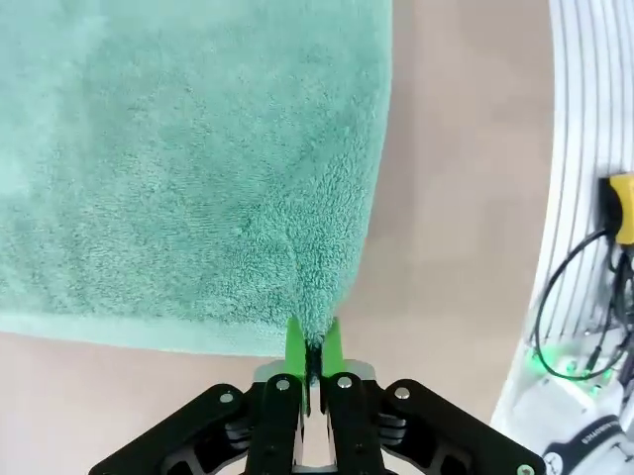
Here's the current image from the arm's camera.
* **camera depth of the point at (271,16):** 14.7 centimetres
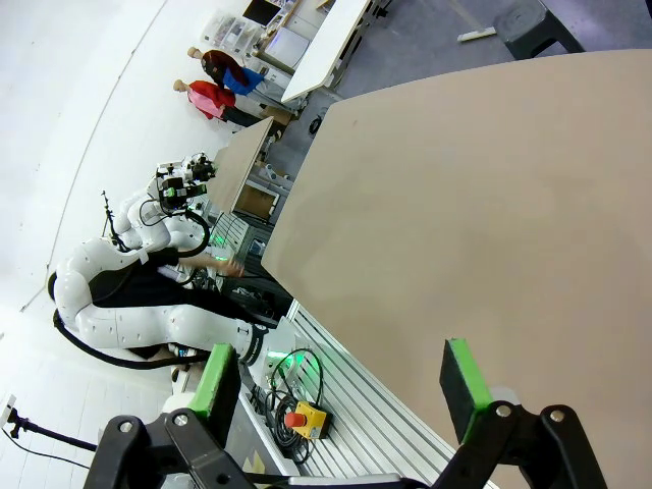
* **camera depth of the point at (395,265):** 64.0 centimetres
